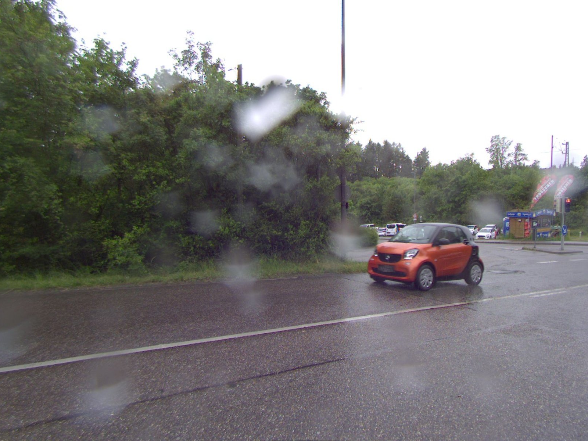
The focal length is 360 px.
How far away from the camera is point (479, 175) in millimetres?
60597

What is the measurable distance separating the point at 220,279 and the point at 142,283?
1.77 meters

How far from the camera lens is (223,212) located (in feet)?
33.9

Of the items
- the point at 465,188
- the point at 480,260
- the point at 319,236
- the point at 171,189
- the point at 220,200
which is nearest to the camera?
the point at 480,260

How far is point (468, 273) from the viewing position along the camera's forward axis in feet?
28.4

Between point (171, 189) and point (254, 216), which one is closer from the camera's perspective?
point (171, 189)

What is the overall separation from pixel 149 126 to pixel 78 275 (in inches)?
157

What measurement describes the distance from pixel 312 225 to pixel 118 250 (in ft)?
18.4

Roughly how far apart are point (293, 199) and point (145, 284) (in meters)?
5.14

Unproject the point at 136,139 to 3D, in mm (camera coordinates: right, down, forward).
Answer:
(-3957, -1962, 9305)

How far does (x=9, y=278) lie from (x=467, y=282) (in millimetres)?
10337

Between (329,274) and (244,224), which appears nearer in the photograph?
(329,274)

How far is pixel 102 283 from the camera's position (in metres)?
7.91

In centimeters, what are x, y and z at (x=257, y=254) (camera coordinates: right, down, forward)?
(-112, 104, 1143)

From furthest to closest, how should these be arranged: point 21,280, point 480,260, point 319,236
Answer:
1. point 319,236
2. point 480,260
3. point 21,280

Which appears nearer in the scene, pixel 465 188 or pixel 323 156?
pixel 323 156

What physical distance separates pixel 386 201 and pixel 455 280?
65.7 metres

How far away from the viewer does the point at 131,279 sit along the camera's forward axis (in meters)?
8.21

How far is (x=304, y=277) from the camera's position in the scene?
37.0ft

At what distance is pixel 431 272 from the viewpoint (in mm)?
8302

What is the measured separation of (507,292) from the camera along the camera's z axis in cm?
761

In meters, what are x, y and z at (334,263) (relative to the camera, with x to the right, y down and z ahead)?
(1.25, 1.27, 11.04)

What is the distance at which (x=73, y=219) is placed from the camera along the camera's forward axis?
29.6 ft
